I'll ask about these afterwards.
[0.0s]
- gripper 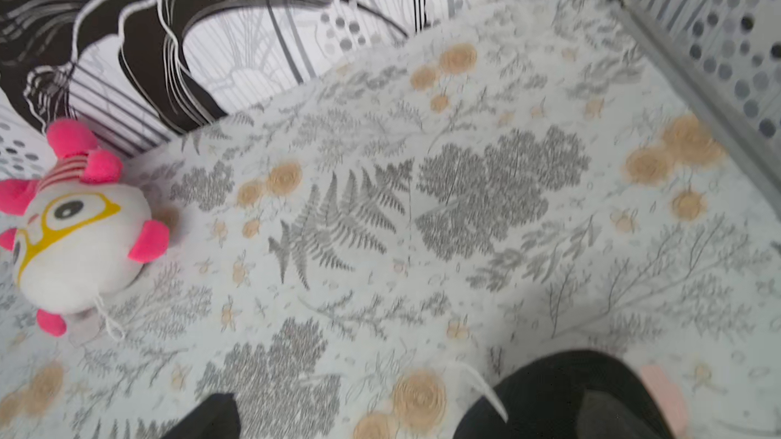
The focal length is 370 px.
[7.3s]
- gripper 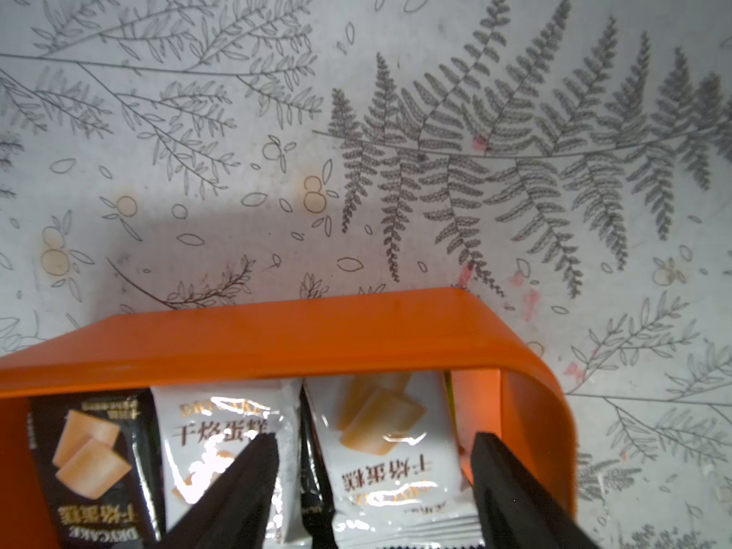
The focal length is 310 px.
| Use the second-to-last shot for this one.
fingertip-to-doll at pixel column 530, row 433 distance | 97 millimetres |
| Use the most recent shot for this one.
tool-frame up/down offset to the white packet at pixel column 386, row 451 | down 10 millimetres |
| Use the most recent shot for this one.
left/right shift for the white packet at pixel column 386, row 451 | right 3 millimetres |
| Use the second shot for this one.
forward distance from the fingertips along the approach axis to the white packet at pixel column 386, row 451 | 6 millimetres |
